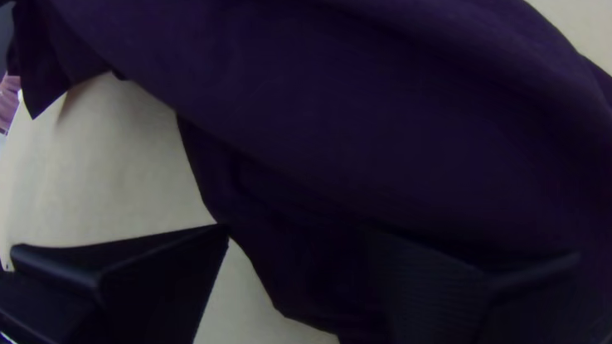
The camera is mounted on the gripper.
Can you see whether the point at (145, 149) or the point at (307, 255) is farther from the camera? point at (145, 149)
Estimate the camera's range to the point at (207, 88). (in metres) 0.101
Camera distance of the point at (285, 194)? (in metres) 0.106
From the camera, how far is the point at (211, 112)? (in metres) 0.102
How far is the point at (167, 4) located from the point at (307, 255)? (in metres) 0.124
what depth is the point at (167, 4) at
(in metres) 0.103
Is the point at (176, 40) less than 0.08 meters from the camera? no
